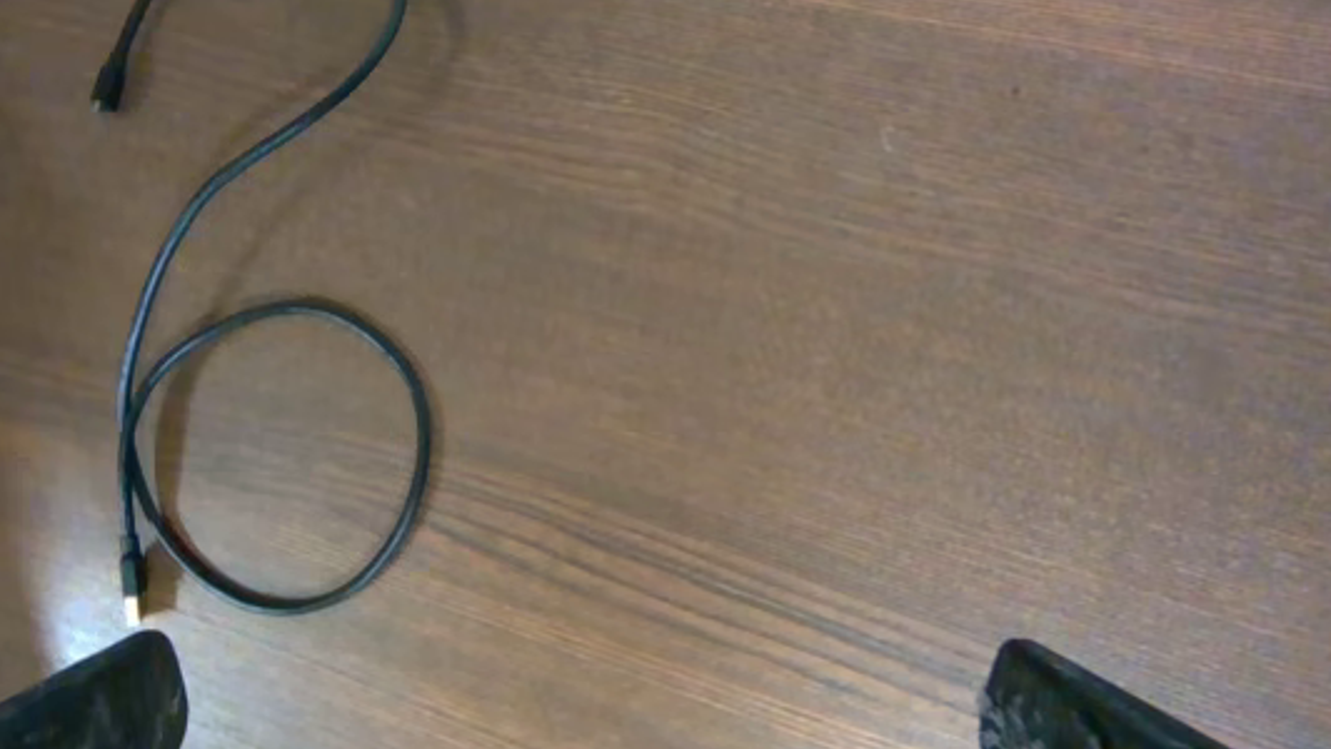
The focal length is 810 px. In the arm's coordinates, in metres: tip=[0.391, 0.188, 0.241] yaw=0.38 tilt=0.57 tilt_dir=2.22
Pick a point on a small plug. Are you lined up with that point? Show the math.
Small plug: pixel (131, 565)
Going straight down, the gripper lands at: (683, 556)
Error right in the picture: about -0.255 m
Error up in the picture: about -0.010 m
Picture right, in the arm's axes = (cos(yaw), sin(yaw)) = (cos(0.38), sin(0.38)) = (0.929, 0.371)
Picture up, in the arm's axes = (-sin(yaw), cos(yaw)) = (-0.371, 0.929)
Move = error right * picture right + error up * picture up = -0.255 * (0.929, 0.371) + (-0.010) * (-0.371, 0.929) = (-0.233, -0.104) m
Target = tip + move = (0.391, 0.188) + (-0.233, -0.104) = (0.158, 0.084) m
Length of the move = sqrt((-0.233)^2 + (-0.104)^2) = 0.255 m
Lined up (within 0.02 m)? 0.255 >= 0.02, so no
